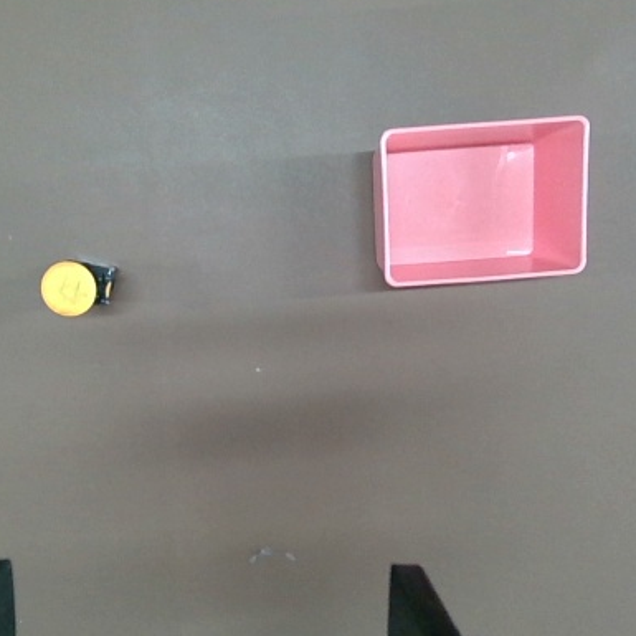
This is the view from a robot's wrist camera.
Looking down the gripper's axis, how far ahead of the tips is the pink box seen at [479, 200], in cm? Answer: 36.6 centimetres
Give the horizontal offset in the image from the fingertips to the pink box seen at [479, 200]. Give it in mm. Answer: 199 millimetres right
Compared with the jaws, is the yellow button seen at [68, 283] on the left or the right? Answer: Left
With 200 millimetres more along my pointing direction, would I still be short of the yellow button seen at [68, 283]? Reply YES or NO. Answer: YES
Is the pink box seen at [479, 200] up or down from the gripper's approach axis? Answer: Up
